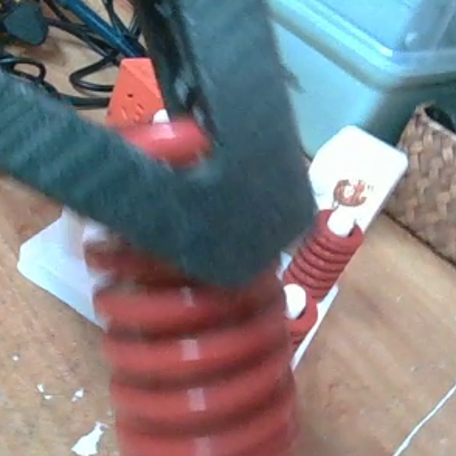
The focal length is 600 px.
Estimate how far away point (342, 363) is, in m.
0.353
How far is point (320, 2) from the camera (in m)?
0.464
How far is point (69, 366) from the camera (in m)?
0.301
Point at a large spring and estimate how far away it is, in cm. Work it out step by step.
Pixel: (196, 351)
Opposite edges: (112, 374), (289, 343)
Size in the image = √((289 − 112)² + (374 − 343)²) = 180 px
Physical size ≈ 2.5 cm
Depth = focal length × physical size / size in the image = 600 × 2.5 / 180 = 8.3 cm
